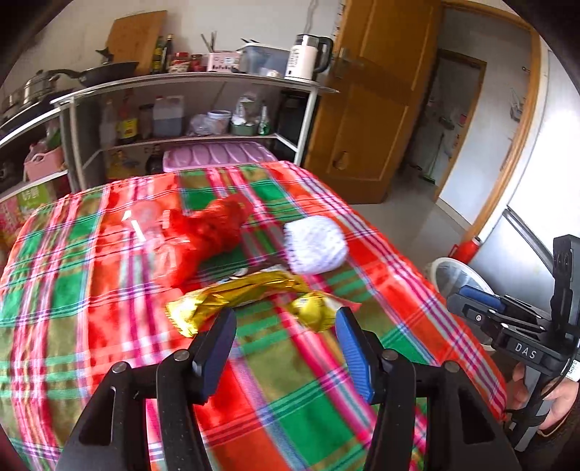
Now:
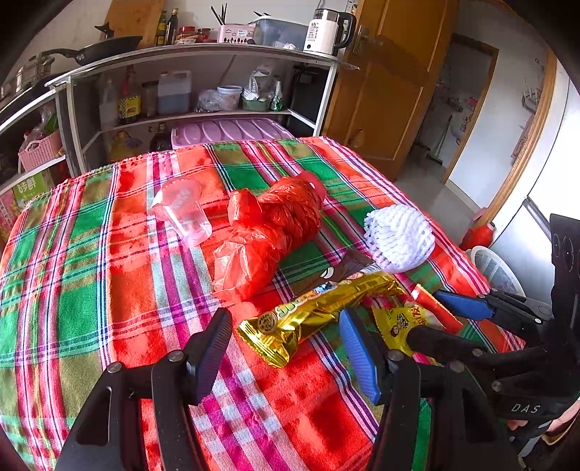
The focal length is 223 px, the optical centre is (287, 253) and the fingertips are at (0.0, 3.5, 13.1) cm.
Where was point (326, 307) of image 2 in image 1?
[220, 294]
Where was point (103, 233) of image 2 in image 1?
[92, 238]
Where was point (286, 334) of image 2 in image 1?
[191, 311]
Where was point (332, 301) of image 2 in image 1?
[224, 287]
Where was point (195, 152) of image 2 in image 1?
[167, 178]
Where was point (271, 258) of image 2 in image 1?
[190, 258]
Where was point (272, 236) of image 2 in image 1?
[194, 241]
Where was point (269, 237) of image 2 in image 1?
[191, 243]
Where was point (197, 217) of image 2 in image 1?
[156, 229]
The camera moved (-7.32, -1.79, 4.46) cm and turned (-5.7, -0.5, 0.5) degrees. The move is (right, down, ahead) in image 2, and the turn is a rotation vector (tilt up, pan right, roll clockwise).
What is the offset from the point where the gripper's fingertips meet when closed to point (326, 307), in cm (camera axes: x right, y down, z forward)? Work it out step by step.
Same point in image 1: (220, 294)
Lens distortion: small
Corrected for the turn = (220, 294) rotated by (5.7, 0.5, -0.5) degrees = (223, 272)
Parallax in x = 223 - 326 = -103 px
Pixels from centre = 223 - 287 = -64 px
Depth = (focal length × move right - pixels from centre × move ahead) / parallax = (223 × (-7.32) - (-64) × 4.46) / (-103) = (-1632.36 - (-285.44)) / (-103) = -1346.92 / (-103) = 13.1 cm
Right of the camera ≈ 2.3 cm
Down from the camera ≈ 3.3 cm
From the fingertips = (right, down, depth) - fingertips = (2.3, 3.3, 13.1) - (0.0, 3.5, 13.1) = (2.3, -0.2, 0.0) cm
Would the fingertips close on that exact spot? maybe
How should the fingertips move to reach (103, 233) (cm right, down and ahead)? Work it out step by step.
Same point in image 1: (92, 238)
Lens distortion: noticeable, but triangulation still works here
Corrected for the turn = (92, 238) rotated by (5.7, 0.5, -0.5) degrees = (93, 217)
Parallax in y = 217 - 233 = -16 px
Pixels from centre = 217 - 253 = -36 px
Depth = (focal length × move down - pixels from centre × move ahead) / parallax = (223 × (-1.79) - (-36) × 4.46) / (-16) = (-399.17 - (-160.56)) / (-16) = -238.61 / (-16) = 14.9 cm
Right of the camera ≈ -16.6 cm
Down from the camera ≈ -1.8 cm
From the fingertips = (right, down, depth) - fingertips = (-16.6, -1.8, 14.9) - (0.0, 3.5, 13.1) = (-16.6, -5.3, 1.8) cm
Would the fingertips close on that exact spot? no
